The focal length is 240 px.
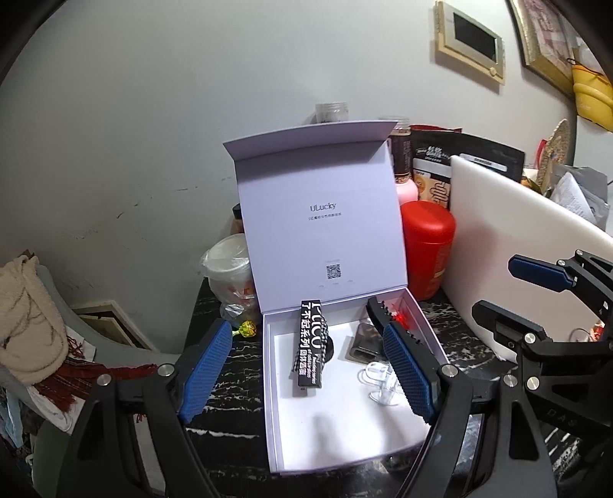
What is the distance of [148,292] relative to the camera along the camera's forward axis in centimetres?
60.8

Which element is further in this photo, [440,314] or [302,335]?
[440,314]

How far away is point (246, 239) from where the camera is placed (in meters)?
0.319

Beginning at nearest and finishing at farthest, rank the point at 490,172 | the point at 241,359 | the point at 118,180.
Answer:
the point at 490,172, the point at 241,359, the point at 118,180

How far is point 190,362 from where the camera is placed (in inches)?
3.03

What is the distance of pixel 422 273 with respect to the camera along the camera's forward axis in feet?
1.116

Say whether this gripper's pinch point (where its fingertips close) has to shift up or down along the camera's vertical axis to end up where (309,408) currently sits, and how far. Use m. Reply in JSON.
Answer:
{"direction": "down", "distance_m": 0.162}

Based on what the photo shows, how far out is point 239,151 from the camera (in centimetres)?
27.7

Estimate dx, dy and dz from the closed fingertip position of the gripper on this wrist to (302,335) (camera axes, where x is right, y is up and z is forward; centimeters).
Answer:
(-0.4, -6.1, 15.4)

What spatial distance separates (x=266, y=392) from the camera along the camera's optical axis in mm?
243

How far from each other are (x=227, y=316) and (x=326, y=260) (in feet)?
0.649

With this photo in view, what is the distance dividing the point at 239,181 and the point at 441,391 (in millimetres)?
323

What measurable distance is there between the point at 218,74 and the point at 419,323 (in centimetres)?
55.6

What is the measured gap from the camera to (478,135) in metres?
0.418

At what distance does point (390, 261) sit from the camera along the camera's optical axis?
33.1 centimetres

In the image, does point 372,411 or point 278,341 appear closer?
point 372,411

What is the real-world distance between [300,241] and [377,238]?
0.359ft

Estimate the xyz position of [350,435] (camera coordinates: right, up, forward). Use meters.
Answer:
(0.056, -0.219, 0.227)

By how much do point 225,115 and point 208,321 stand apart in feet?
1.309

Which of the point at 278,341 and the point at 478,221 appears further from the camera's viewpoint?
the point at 278,341

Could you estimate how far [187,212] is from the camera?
1.587 ft

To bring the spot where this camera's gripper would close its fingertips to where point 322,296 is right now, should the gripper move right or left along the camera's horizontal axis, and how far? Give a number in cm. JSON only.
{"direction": "right", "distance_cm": 2.5}

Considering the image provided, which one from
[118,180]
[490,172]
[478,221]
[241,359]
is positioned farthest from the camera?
[118,180]

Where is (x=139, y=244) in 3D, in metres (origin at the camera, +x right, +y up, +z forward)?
(-0.442, 0.040, 0.511)

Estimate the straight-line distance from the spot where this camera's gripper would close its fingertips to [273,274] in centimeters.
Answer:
20.2

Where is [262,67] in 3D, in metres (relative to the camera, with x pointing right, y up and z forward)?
(-0.081, 0.359, 0.328)

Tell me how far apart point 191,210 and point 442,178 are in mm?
519
